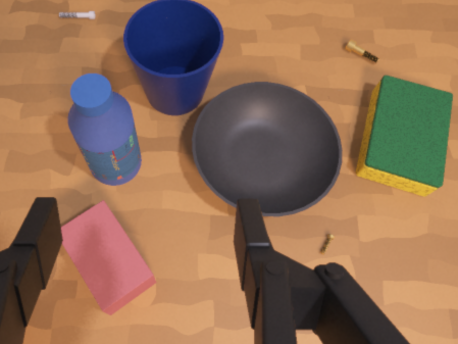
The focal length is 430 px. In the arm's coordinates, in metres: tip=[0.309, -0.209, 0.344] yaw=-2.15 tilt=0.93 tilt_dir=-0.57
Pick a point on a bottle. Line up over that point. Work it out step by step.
Bottle: at (104, 130)
Going straight down, the gripper lands at: (168, 301)
Gap right in the image: about -0.049 m
Gap up in the image: about 0.116 m
Image right, in the arm's axes = (cos(yaw), sin(yaw)) = (cos(-2.15), sin(-2.15)) = (-0.547, -0.837)
Image up, in the arm's axes = (-sin(yaw), cos(yaw)) = (0.837, -0.547)
Move = gap right * image right + gap up * image up = -0.049 * (-0.547, -0.837) + 0.116 * (0.837, -0.547) = (0.124, -0.022) m
Target = tip + move = (0.309, -0.209) + (0.124, -0.022) = (0.433, -0.231) m
Length of the move = sqrt(0.124^2 + (-0.022)^2) = 0.126 m
Already lined up (within 0.02 m)? 0.126 >= 0.02, so no
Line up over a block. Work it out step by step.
Block: at (106, 258)
Going straight down, the gripper lands at: (168, 301)
Gap right in the image: about -0.050 m
Gap up in the image: about 0.028 m
Image right, in the arm's axes = (cos(yaw), sin(yaw)) = (cos(-2.15), sin(-2.15)) = (-0.547, -0.837)
Image up, in the arm's axes = (-sin(yaw), cos(yaw)) = (0.837, -0.547)
Move = gap right * image right + gap up * image up = -0.050 * (-0.547, -0.837) + 0.028 * (0.837, -0.547) = (0.051, 0.027) m
Target = tip + move = (0.309, -0.209) + (0.051, 0.027) = (0.360, -0.182) m
Length of the move = sqrt(0.051^2 + 0.027^2) = 0.058 m
Already lined up (within 0.02 m)? 0.058 >= 0.02, so no
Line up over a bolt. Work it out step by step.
Bolt: at (326, 244)
Going straight down, the gripper lands at: (168, 301)
Gap right in the image: about 0.145 m
Gap up in the image: about 0.051 m
Image right, in the arm's axes = (cos(yaw), sin(yaw)) = (cos(-2.15), sin(-2.15)) = (-0.547, -0.837)
Image up, in the arm's axes = (-sin(yaw), cos(yaw)) = (0.837, -0.547)
Move = gap right * image right + gap up * image up = 0.145 * (-0.547, -0.837) + 0.051 * (0.837, -0.547) = (-0.037, -0.149) m
Target = tip + move = (0.309, -0.209) + (-0.037, -0.149) = (0.272, -0.358) m
Length of the move = sqrt((-0.037)^2 + (-0.149)^2) = 0.154 m
Already lined up (within 0.02 m)? 0.154 >= 0.02, so no
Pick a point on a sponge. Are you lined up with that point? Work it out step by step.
Sponge: at (406, 136)
Going straight down, the gripper lands at: (168, 301)
Gap right in the image: about 0.225 m
Gap up in the image: about 0.149 m
Image right, in the arm's axes = (cos(yaw), sin(yaw)) = (cos(-2.15), sin(-2.15)) = (-0.547, -0.837)
Image up, in the arm's axes = (-sin(yaw), cos(yaw)) = (0.837, -0.547)
Move = gap right * image right + gap up * image up = 0.225 * (-0.547, -0.837) + 0.149 * (0.837, -0.547) = (0.002, -0.270) m
Target = tip + move = (0.309, -0.209) + (0.002, -0.270) = (0.311, -0.479) m
Length of the move = sqrt(0.002^2 + (-0.270)^2) = 0.270 m
Lined up (within 0.02 m)? 0.270 >= 0.02, so no
